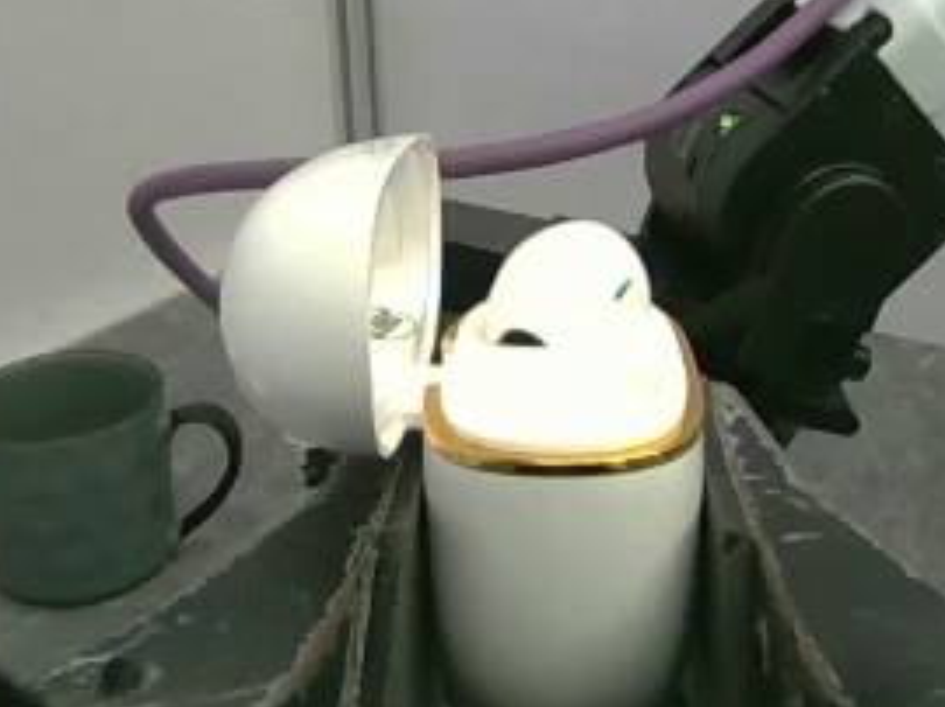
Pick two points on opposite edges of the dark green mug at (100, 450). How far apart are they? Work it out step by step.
Physical size ≈ 11.2 cm
Edges: (76, 351), (134, 582)
Size in the image = √((134 − 76)² + (582 − 351)²) = 238 px
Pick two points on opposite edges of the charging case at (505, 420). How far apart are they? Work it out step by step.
Physical size ≈ 5.4 cm
Edges: (330, 156), (676, 678)
Size in the image = √((676 − 330)² + (678 − 156)²) = 626 px
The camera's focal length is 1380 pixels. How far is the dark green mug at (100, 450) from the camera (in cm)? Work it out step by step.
Depth = focal length × physical size ÷ size in the image = 1380 × 11.2 ÷ 238 = 64.9 cm
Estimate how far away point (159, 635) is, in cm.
8.4
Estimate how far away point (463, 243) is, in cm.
33.2
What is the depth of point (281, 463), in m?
0.73
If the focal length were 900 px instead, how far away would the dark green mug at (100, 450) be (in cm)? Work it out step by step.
Depth = focal length × physical size ÷ size in the image = 900 × 11.2 ÷ 238 = 42.4 cm
